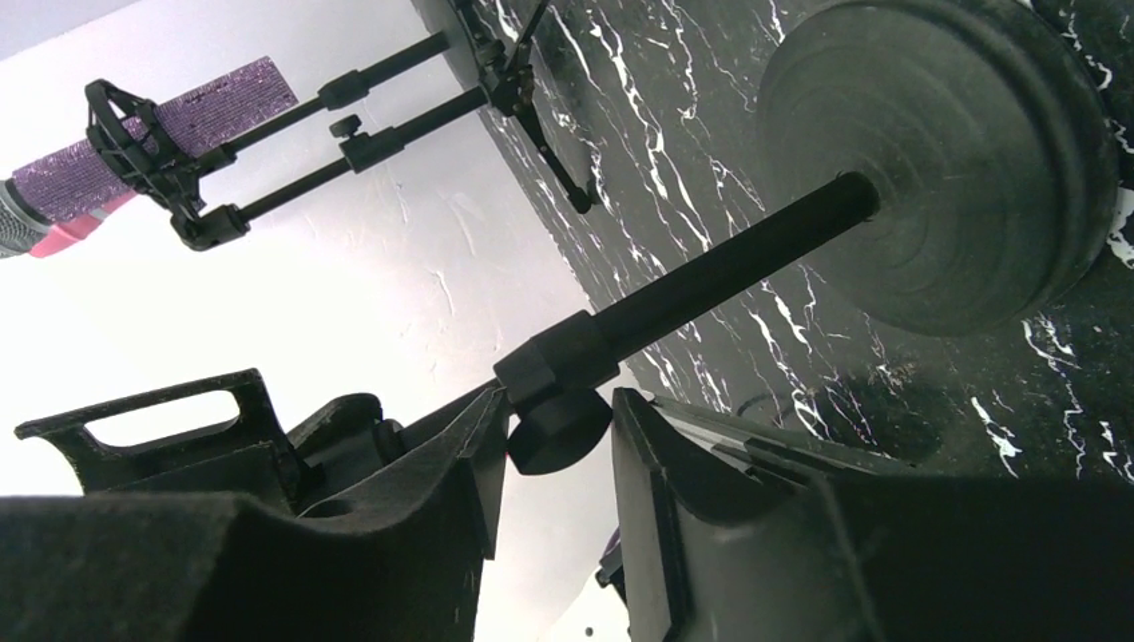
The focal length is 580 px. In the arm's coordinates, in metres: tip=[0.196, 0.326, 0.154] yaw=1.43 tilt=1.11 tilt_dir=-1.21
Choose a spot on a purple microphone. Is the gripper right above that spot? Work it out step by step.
Purple microphone: at (60, 187)
Going straight down, the gripper lands at: (560, 401)
Error right in the picture: about -0.313 m
Error up in the picture: about -0.201 m, after correcting for the viewing angle (in raw pixels, the point is above the landing spot)
Picture right, in the arm's axes = (cos(yaw), sin(yaw)) = (cos(1.43), sin(1.43)) = (0.140, 0.990)
Picture up, in the arm's axes = (-sin(yaw), cos(yaw)) = (-0.990, 0.140)
Move = error right * picture right + error up * picture up = -0.313 * (0.140, 0.990) + (-0.201) * (-0.990, 0.140) = (0.155, -0.338) m
Target = tip + move = (0.196, 0.326) + (0.155, -0.338) = (0.351, -0.012) m
Length of the move = sqrt(0.155^2 + (-0.338)^2) = 0.372 m
Lined up (within 0.02 m)? 0.372 >= 0.02, so no
